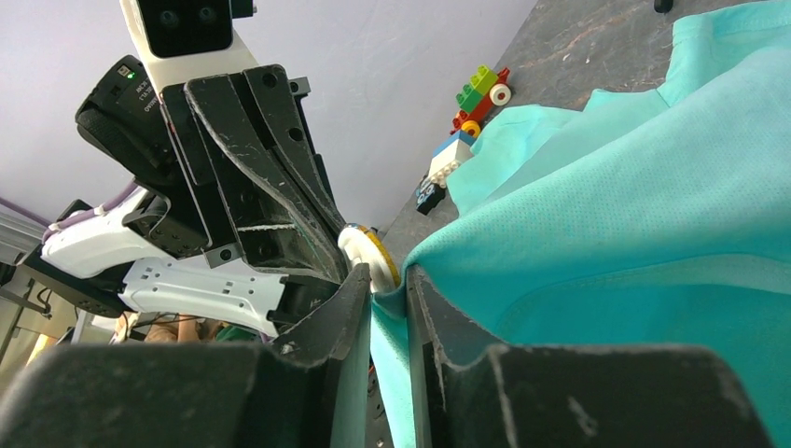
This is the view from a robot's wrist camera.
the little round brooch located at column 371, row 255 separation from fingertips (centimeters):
0.9
